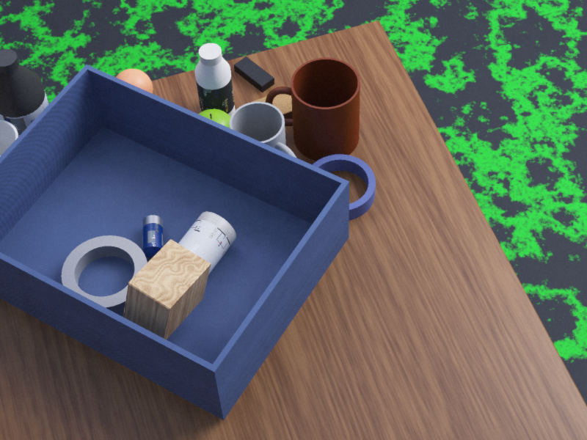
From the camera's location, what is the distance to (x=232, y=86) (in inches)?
62.25

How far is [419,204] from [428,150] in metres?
0.094

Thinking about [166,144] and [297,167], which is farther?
[166,144]

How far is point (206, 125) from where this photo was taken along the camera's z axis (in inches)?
57.53

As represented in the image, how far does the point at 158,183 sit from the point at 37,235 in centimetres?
17.5

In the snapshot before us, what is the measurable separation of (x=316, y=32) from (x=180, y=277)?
1407 mm

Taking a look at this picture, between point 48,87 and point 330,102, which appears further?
point 48,87

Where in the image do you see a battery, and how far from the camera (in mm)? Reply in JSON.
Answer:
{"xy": [152, 235], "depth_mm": 1469}

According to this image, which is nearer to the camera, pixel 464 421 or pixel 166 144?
pixel 464 421

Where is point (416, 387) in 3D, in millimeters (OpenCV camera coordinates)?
(146, 199, 1362)

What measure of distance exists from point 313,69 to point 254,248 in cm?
25.7

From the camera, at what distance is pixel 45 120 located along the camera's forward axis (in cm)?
147.9

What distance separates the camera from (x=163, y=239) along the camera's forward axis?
1.496 meters

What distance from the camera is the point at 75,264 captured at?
144.9 cm

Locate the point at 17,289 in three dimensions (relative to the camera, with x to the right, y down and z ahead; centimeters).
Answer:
(-33.5, 8.4, 139.3)

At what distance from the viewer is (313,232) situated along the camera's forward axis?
1352mm

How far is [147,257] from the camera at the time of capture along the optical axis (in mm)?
1480

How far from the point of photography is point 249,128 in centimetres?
154.1
